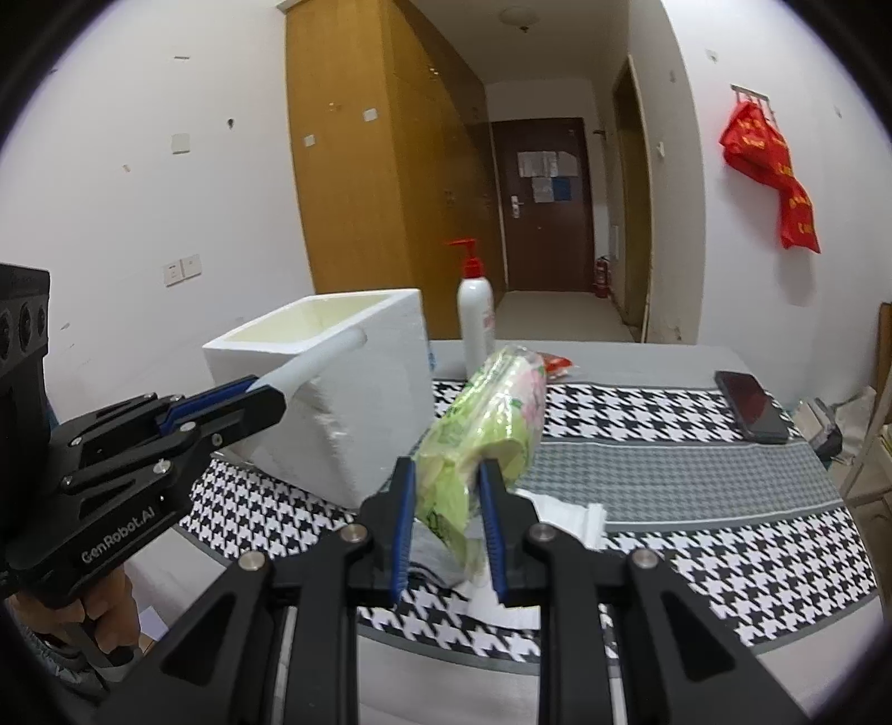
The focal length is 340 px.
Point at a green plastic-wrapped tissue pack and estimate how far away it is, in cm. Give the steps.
Location: (497, 419)
Edges: (430, 428), (522, 472)
Size in pixels = sqrt((522 - 430)^2 + (472 - 428)^2) = 102 px
Actual size: about 4.0 cm
Distance from the camera = focal length * actual size / size in pixels = 340 * 4.0 / 102 = 13.3 cm
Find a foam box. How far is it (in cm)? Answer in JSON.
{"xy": [342, 434], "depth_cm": 26.1}
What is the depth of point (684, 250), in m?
1.18
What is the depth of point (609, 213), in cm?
304.0
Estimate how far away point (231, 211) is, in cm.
110.7
